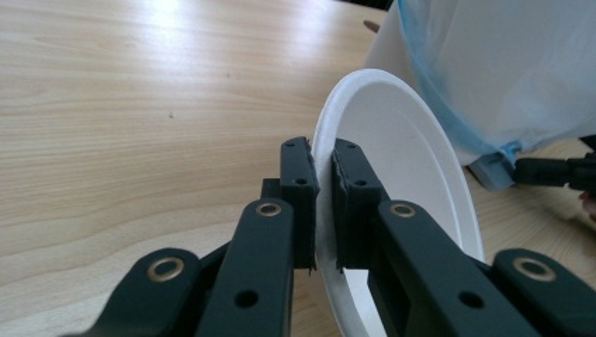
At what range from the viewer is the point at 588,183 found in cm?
28.3

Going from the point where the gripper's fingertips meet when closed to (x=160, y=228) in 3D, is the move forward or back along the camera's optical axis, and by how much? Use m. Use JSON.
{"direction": "forward", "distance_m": 0.058}

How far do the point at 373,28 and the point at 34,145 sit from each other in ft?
1.60

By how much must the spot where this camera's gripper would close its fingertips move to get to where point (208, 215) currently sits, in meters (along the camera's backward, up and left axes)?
(-0.073, -0.032, 0.057)

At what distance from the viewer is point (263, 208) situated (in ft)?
0.26

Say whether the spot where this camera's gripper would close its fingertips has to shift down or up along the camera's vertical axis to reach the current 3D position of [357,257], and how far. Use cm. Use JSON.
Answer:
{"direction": "down", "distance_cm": 3.0}

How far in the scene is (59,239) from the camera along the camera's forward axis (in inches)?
5.69

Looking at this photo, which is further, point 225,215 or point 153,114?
point 153,114

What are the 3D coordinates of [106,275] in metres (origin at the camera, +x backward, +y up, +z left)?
(-0.141, -0.050, 0.090)

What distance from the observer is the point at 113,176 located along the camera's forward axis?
0.17 metres

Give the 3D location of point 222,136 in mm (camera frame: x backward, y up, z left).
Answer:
(-225, 23, 55)

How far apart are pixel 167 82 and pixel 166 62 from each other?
0.092 ft

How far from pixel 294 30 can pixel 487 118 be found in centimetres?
25.5

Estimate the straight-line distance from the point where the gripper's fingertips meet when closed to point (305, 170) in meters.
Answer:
0.02

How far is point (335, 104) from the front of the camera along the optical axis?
12.9cm

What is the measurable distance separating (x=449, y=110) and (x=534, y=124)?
0.07 metres

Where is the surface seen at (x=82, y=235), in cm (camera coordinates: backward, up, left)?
(-14.9, -3.3, 10.6)

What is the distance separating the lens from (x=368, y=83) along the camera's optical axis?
0.17m

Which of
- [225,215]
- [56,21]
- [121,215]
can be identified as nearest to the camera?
[121,215]

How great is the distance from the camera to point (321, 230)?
0.313 ft

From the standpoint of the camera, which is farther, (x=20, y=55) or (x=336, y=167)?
(x=20, y=55)

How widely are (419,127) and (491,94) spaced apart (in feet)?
0.28

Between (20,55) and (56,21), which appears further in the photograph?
(56,21)

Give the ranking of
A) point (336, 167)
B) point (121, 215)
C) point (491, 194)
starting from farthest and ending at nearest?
point (491, 194) → point (121, 215) → point (336, 167)

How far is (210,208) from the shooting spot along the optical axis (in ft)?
0.60

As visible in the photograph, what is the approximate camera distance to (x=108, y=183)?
17.1cm

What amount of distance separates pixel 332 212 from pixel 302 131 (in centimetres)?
17.0
